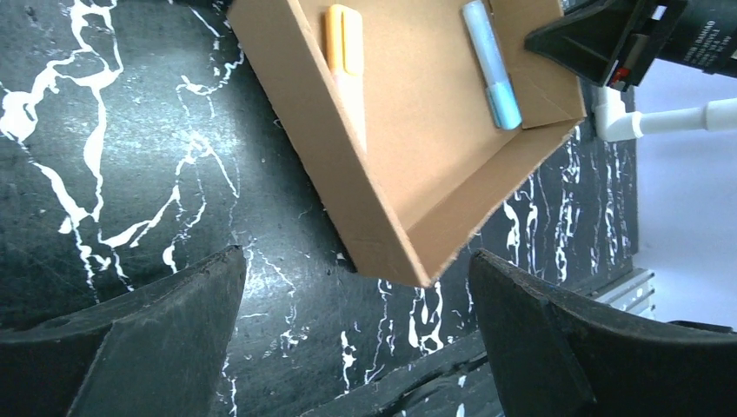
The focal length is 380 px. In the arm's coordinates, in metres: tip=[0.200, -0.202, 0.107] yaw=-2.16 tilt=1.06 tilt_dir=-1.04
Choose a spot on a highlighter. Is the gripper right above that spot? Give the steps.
Highlighter: at (500, 93)
Where the gripper would land: (260, 245)
Offset right in the image ≈ 0.215 m
Offset up in the image ≈ 0.132 m
Image right, in the arm's axes = (cos(yaw), sin(yaw)) = (cos(-2.16), sin(-2.16)) = (-0.556, -0.831)
Image up, in the arm's axes = (-sin(yaw), cos(yaw)) = (0.831, -0.556)
Move = offset right × image right + offset up × image up = 0.215 × (-0.556, -0.831) + 0.132 × (0.831, -0.556) = (-0.010, -0.252) m
Goal = tip + move = (0.200, -0.202) + (-0.010, -0.252) = (0.190, -0.454) m
Distance to move = √((-0.010)² + (-0.252)²) = 0.252 m
Lined up (within 0.02 m)? 0.252 ≥ 0.02, so no
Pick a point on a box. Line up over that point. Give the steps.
Box: at (413, 193)
Where the gripper would land: (260, 245)
Offset right in the image ≈ 0.119 m
Offset up in the image ≈ 0.036 m
Image right, in the arm's axes = (cos(yaw), sin(yaw)) = (cos(-2.16), sin(-2.16)) = (-0.556, -0.831)
Image up, in the arm's axes = (-sin(yaw), cos(yaw)) = (0.831, -0.556)
Move = offset right × image right + offset up × image up = 0.119 × (-0.556, -0.831) + 0.036 × (0.831, -0.556) = (-0.036, -0.119) m
Goal = tip + move = (0.200, -0.202) + (-0.036, -0.119) = (0.164, -0.321) m
Distance to move = √((-0.036)² + (-0.119)²) = 0.124 m
Lined up to begin with (within 0.02 m)? 0.124 ≥ 0.02, so no
